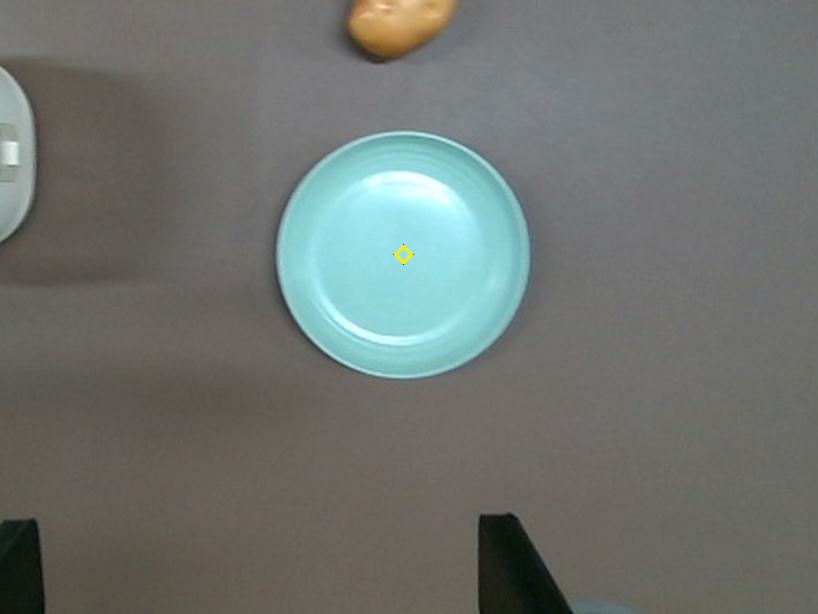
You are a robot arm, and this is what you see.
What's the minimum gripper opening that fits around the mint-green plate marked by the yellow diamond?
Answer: 0.203 metres
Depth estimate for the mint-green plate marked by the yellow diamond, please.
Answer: 0.607 metres
